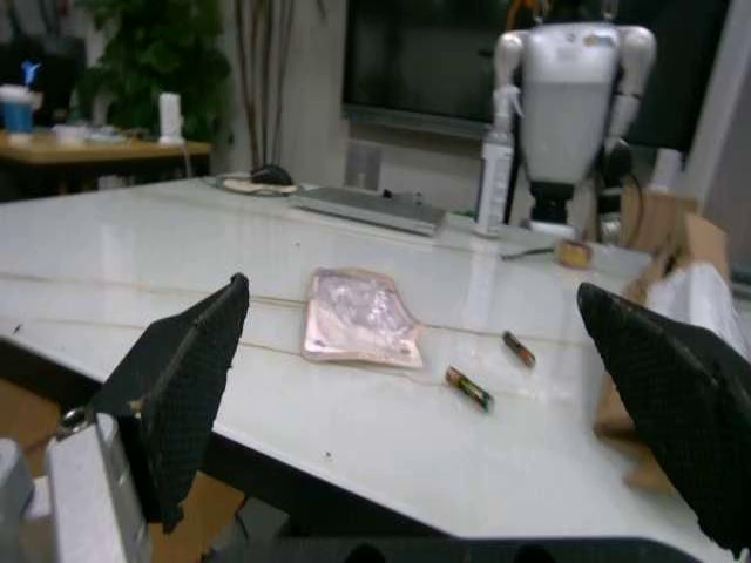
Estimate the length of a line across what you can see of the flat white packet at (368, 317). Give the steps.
Actual size ≈ 11.2 cm
Edge pixels: (307, 312), (416, 322)
Size in the image = √((416 - 307)² + (322 - 312)²) = 109 px
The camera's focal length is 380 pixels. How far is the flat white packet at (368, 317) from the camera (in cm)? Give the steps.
Depth = focal length · actual size / size in the image = 380 · 11.2 / 109 = 39.0 cm
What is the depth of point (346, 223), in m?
0.724
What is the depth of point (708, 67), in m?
1.827
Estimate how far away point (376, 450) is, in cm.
25.2
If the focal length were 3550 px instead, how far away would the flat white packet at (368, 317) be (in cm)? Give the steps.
Depth = focal length · actual size / size in the image = 3550 · 11.2 / 109 = 364.8 cm
